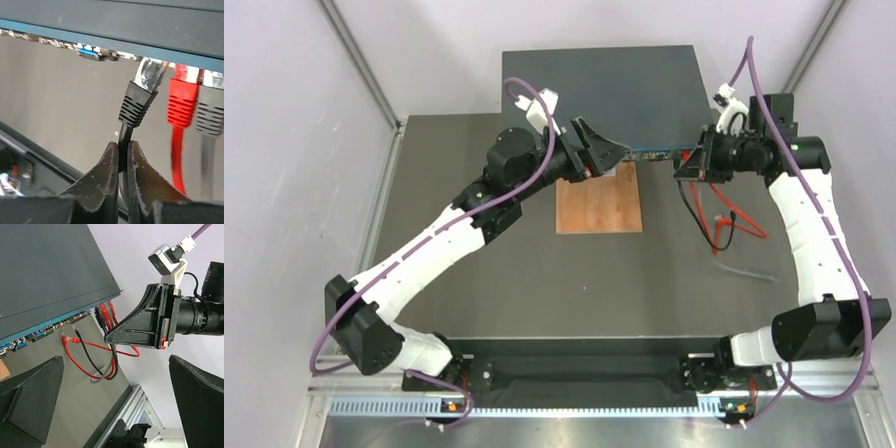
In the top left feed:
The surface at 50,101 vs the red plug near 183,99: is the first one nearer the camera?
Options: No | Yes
No
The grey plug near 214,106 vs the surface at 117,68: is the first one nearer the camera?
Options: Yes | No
Yes
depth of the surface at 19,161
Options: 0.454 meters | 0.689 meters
0.689 meters
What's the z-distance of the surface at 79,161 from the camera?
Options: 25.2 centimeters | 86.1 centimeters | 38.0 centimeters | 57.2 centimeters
57.2 centimeters
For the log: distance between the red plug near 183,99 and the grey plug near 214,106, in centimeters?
1.4 centimeters
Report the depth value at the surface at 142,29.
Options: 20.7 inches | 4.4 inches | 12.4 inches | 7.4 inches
4.4 inches
